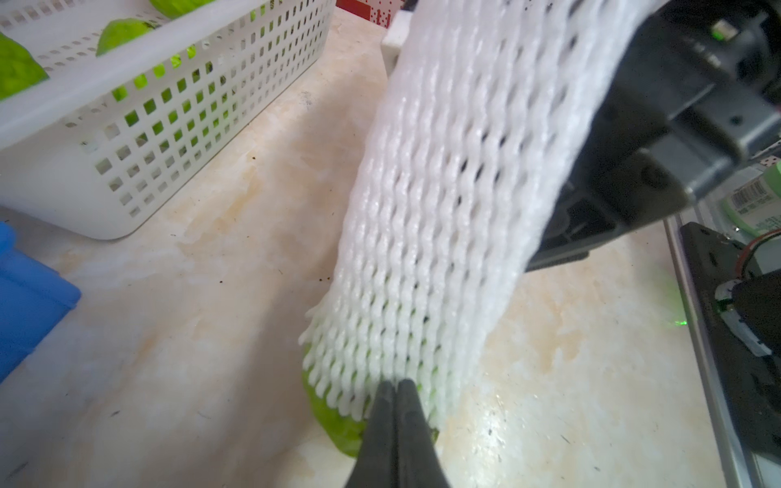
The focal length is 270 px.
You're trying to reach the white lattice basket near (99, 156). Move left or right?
left
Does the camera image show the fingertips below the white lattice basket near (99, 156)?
yes
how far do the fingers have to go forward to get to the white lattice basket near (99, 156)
2.5 in
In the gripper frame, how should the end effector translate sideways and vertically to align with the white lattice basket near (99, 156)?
5.3 in to the left, 2.5 in up
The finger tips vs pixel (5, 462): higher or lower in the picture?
higher
